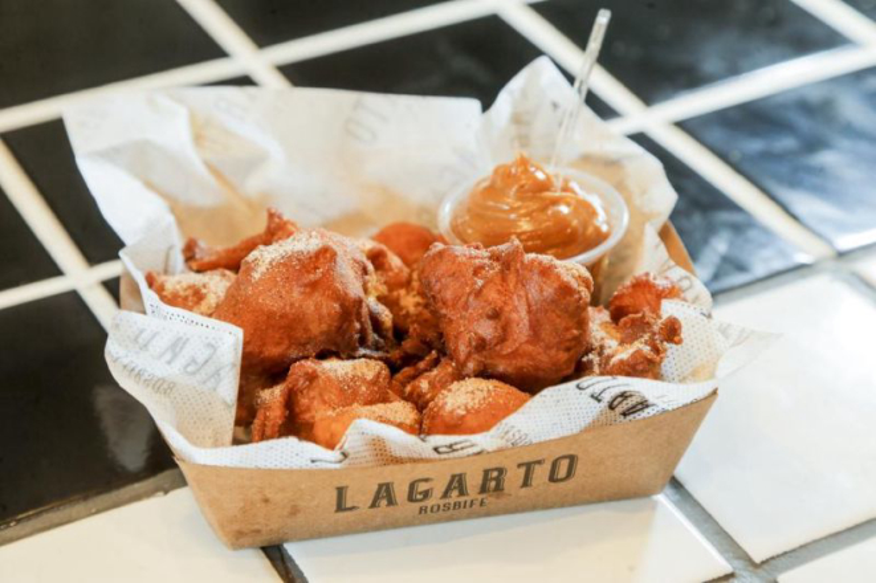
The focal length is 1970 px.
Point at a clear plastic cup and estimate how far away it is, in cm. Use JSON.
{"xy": [586, 184], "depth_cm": 66.7}
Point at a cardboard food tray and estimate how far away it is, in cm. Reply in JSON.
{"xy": [448, 478], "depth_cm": 55.8}
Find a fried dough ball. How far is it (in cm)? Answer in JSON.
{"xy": [302, 301], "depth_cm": 58.0}
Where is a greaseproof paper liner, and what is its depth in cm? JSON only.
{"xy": [351, 196], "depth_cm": 69.3}
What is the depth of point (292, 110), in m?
0.694
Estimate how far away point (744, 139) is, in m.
0.761
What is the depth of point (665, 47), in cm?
83.0
